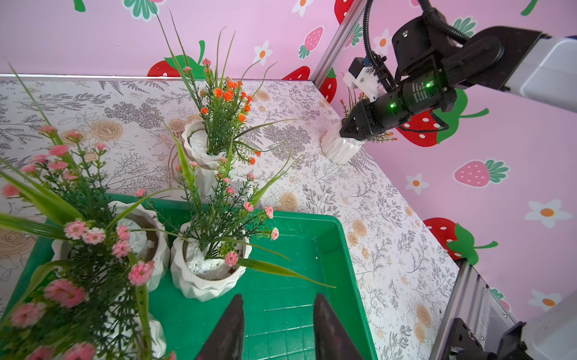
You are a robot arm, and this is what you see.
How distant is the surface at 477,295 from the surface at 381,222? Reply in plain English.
Straight-line distance, the surface at 381,222 to the surface at 477,295: 310 millimetres.

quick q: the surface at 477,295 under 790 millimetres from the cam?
yes

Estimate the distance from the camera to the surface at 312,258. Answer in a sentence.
From the look of it, the surface at 312,258 is 353 millimetres from the camera.

